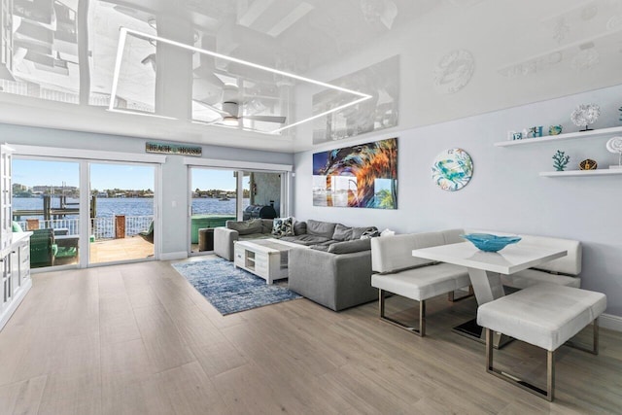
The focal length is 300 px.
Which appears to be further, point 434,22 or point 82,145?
point 82,145

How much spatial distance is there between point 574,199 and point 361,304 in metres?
2.65

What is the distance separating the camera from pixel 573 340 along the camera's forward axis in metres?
2.79

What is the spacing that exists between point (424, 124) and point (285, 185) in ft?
13.5

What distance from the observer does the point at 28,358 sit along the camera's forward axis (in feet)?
8.01

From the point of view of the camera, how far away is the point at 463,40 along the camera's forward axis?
2123 mm

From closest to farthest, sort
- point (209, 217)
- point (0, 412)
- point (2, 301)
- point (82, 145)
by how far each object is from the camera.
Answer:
point (0, 412) → point (2, 301) → point (82, 145) → point (209, 217)

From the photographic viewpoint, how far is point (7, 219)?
3471 mm

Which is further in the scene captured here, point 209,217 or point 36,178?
point 209,217

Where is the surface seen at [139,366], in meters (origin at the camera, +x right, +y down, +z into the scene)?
(-1.34, 1.25, 2.34)

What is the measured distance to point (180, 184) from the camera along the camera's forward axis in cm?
632

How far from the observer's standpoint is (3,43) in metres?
2.19

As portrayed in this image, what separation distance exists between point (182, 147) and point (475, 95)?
5433 mm

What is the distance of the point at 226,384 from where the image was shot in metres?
2.13

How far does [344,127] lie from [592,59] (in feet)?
9.66

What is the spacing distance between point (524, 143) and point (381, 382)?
3.19 meters

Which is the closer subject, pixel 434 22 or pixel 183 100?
pixel 434 22

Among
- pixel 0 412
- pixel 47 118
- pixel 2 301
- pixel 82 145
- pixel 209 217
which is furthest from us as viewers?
pixel 209 217

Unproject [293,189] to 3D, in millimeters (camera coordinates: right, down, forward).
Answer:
(-447, -485, 7836)

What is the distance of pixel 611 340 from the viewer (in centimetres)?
281

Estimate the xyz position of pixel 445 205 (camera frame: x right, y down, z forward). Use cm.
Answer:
(201, -3, 446)

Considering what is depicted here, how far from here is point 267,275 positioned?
177 inches

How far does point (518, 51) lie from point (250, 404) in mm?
3193
